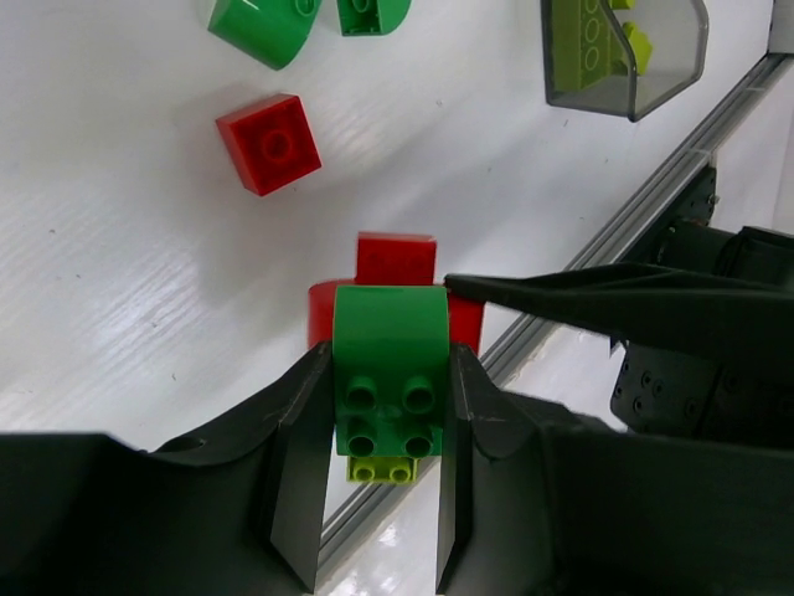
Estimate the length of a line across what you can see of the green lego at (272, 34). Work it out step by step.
Real span ≈ 3.6 cm
Edge pixels: (216, 34), (308, 34)
Span in the image = 308 - 216 = 92 px
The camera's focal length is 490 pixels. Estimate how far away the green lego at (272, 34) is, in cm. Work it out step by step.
Distance = focal length · real span / span in the image = 490 · 3.6 / 92 = 19.2 cm
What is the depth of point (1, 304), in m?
0.181
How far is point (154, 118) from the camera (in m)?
0.190
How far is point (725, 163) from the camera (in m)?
0.529
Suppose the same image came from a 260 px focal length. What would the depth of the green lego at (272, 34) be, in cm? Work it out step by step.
Distance = focal length · real span / span in the image = 260 · 3.6 / 92 = 10.2 cm
